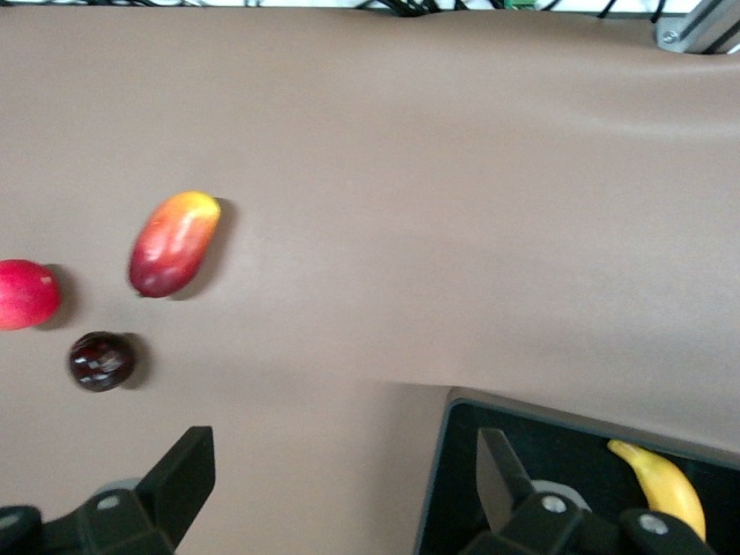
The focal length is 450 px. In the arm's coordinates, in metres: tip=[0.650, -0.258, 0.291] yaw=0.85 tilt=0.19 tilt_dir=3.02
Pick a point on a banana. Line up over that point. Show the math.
Banana: pixel (668, 491)
Where the gripper would land: (396, 363)
Gap right in the picture ≈ 0.236 m
Gap up in the picture ≈ -0.110 m
Picture right, in the arm's axes = (cos(yaw), sin(yaw)) = (cos(0.85), sin(0.85)) = (0.660, 0.751)
Picture up, in the arm's axes = (-sin(yaw), cos(yaw)) = (-0.751, 0.660)
Move = gap right × picture right + gap up × picture up = 0.236 × (0.660, 0.751) + (-0.110) × (-0.751, 0.660) = (0.238, 0.105) m
Goal = tip + move = (0.650, -0.258) + (0.238, 0.105) = (0.888, -0.153) m
Distance to move = √(0.238² + 0.105²) = 0.260 m
Lined up to begin with (within 0.02 m)? 0.260 ≥ 0.02, so no
